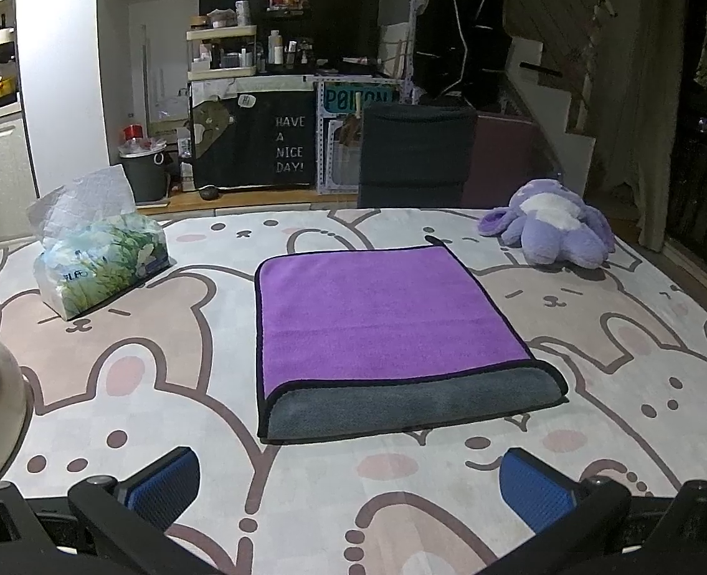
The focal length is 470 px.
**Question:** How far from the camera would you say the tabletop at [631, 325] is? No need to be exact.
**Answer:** around 56 cm

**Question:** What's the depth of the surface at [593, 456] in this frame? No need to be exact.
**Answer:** around 37 cm

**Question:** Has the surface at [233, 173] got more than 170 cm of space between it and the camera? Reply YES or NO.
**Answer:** YES

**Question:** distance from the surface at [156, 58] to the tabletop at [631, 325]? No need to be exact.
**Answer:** around 252 cm

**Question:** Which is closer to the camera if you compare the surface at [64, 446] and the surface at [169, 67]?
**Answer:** the surface at [64, 446]

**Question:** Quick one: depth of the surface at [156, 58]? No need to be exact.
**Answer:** around 215 cm

